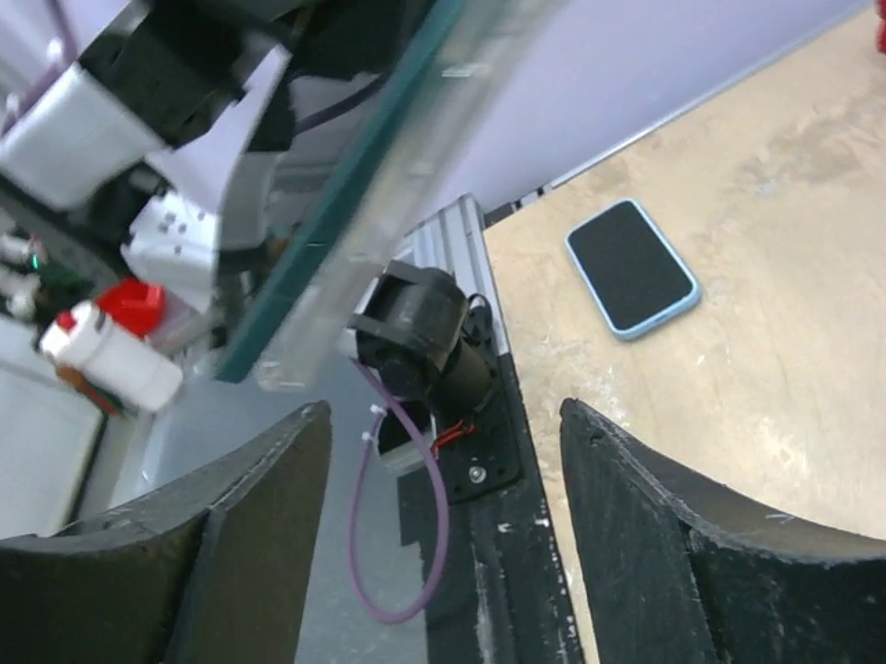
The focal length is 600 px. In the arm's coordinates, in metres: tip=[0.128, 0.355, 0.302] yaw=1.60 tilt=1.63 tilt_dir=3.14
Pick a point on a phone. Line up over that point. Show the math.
Phone: pixel (641, 282)
Where the gripper would land: (439, 446)
Error right in the image ≈ 0.039 m
Error up in the image ≈ 0.311 m
Image right, in the arm's axes = (cos(yaw), sin(yaw)) = (cos(1.60), sin(1.60)) = (-0.029, 1.000)
Image up, in the arm's axes = (-sin(yaw), cos(yaw)) = (-1.000, -0.029)
Move = error right * image right + error up * image up = 0.039 * (-0.029, 1.000) + 0.311 * (-1.000, -0.029) = (-0.312, 0.030) m
Target = tip + move = (0.128, 0.355) + (-0.312, 0.030) = (-0.184, 0.385) m
Length of the move = sqrt((-0.312)^2 + 0.030^2) = 0.313 m
Lined up before moving (within 0.02 m)? 0.313 >= 0.02, so no
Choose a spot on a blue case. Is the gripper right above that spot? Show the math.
Blue case: pixel (687, 303)
Where the gripper would land: (439, 446)
Error right in the image ≈ 0.065 m
Error up in the image ≈ 0.272 m
Image right, in the arm's axes = (cos(yaw), sin(yaw)) = (cos(1.60), sin(1.60)) = (-0.029, 1.000)
Image up, in the arm's axes = (-sin(yaw), cos(yaw)) = (-1.000, -0.029)
Move = error right * image right + error up * image up = 0.065 * (-0.029, 1.000) + 0.272 * (-1.000, -0.029) = (-0.274, 0.057) m
Target = tip + move = (0.128, 0.355) + (-0.274, 0.057) = (-0.146, 0.412) m
Length of the move = sqrt((-0.274)^2 + 0.057^2) = 0.280 m
Lined up (within 0.02 m)? 0.280 >= 0.02, so no
